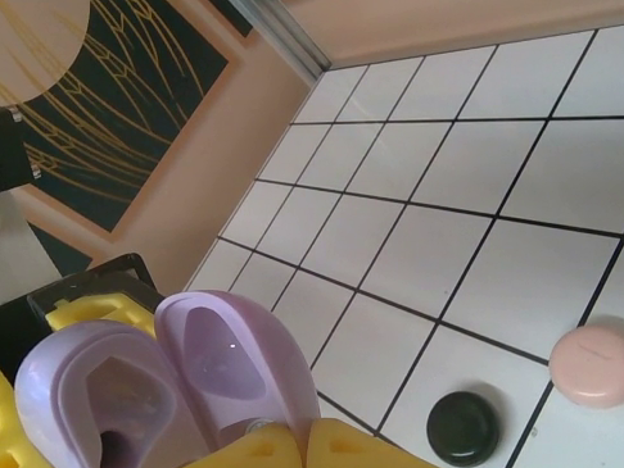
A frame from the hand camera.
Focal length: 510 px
Q1. In this picture, how far from the camera is the black puck near x=462, y=428? Round it.
A1. 13 inches

Q2. Camera distance of pixel x=158, y=154? Round it.
A2. 29 inches

Q3. Tell me the distance from the viewpoint to the pink puck near x=597, y=364. Round it.
A3. 12 inches

Q4. What's the camera depth reading for the charging case near x=161, y=387? Round it.
A4. 3 inches

Q5. What's the distance to pixel x=311, y=281 from the camera position? Round it.
A5. 21 inches

Q6. Is pixel x=521, y=451 less than 10 inches out from the lens? (Y/N)
A6. N

Q7. I'm trying to tell which is farther from the camera, pixel x=465, y=316 or pixel x=312, y=130.
A7. Pixel x=312, y=130

Q8. From the camera's point of view, which is nearer: pixel x=176, y=244 or pixel x=375, y=216?
A8. Pixel x=375, y=216

